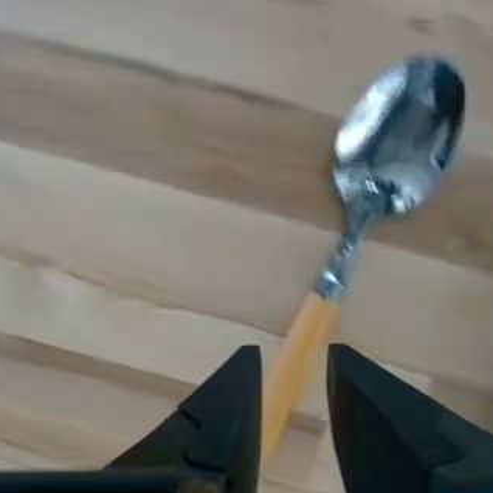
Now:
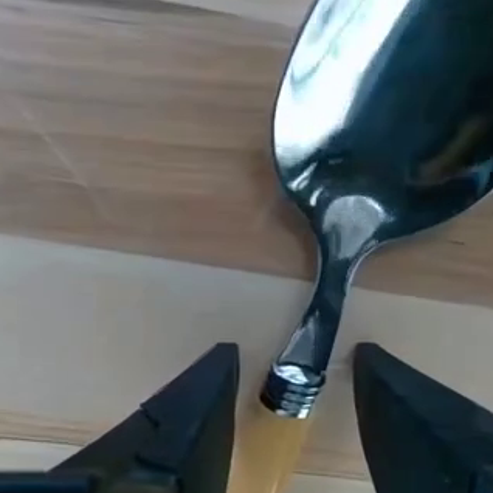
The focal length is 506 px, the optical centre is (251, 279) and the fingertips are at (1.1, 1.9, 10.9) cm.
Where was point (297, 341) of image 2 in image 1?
[333, 259]
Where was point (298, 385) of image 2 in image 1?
[332, 280]
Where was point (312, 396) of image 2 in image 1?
[339, 288]
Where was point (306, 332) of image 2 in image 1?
[340, 258]
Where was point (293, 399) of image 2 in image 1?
[329, 287]
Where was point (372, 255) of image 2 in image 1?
[373, 223]
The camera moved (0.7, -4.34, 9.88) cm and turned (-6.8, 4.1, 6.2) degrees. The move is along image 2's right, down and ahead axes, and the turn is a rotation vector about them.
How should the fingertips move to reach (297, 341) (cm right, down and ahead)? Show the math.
Same point in image 1: (333, 259)
Lens distortion: small
Without the rotation = (333, 259) rotated by (6.8, -4.1, -6.2) degrees = (291, 192)
Disparity in y = 192 - 341 = -149 px
Pixels from centre = 192 - 279 = -87 px
Depth = (focal length * move down - pixels from centre * move ahead) / disparity = (506 * (-4.34) - (-87) * 9.88) / (-149) = (-2196.04 - (-859.56)) / (-149) = -1336.48 / (-149) = 9.0 cm
Right of the camera = (x - centre x) * depth / focal length = (297 - 251) * 9.0 / 506 = 0.8 cm
Down from the camera = (y - centre y) * depth / focal length = (341 - 279) * 9.0 / 506 = 1.1 cm
Offset = (right, down, depth) - fingertips = (0.8, 1.1, 9.0) - (1.1, 1.9, 10.9) = (-0.3, -0.8, -1.9) cm
Between the fingers? maybe
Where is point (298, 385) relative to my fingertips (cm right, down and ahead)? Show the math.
Same point in image 1: (332, 280)
Lens distortion: small
Without the rotation = (332, 280) rotated by (6.8, -4.1, -6.2) degrees = (292, 213)
Disparity in y = 213 - 385 = -172 px
Pixels from centre = 213 - 279 = -66 px
Depth = (focal length * move down - pixels from centre * move ahead) / disparity = (506 * (-4.34) - (-66) * 9.88) / (-172) = (-2196.04 - (-652.08)) / (-172) = -1543.96 / (-172) = 9.0 cm
Right of the camera = (x - centre x) * depth / focal length = (298 - 251) * 9.0 / 506 = 0.8 cm
Down from the camera = (y - centre y) * depth / focal length = (385 - 279) * 9.0 / 506 = 1.9 cm
Offset = (right, down, depth) - fingertips = (0.8, 1.9, 9.0) - (1.1, 1.9, 10.9) = (-0.3, 0.0, -1.9) cm
Between the fingers? yes
